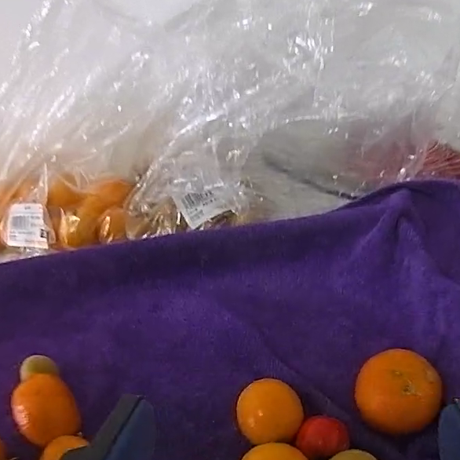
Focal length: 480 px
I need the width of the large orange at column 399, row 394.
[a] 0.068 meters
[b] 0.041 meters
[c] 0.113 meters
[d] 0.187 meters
b
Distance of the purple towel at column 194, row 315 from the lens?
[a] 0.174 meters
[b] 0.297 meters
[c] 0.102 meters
b
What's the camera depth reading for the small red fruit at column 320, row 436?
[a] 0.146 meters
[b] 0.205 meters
b
